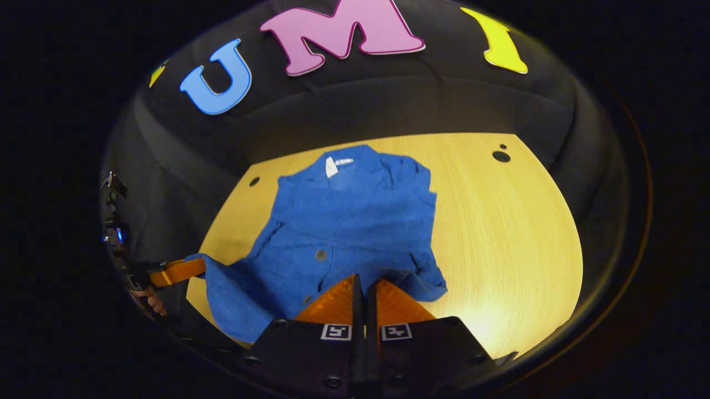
Estimate, in the real 3D scene, the distance from the surface at (431, 163) to the surface at (355, 73).
=> 327 millimeters
Estimate, in the real 3D scene, the distance from the surface at (454, 210) to the surface at (462, 188).
=> 70 millimeters
Estimate, in the real 3D scene, the distance from the surface at (244, 229) to the surface at (254, 224).
=> 41 millimeters
Of the two, the surface at (350, 183) and the surface at (462, 188), which one is farther back?
=> The surface at (350, 183)
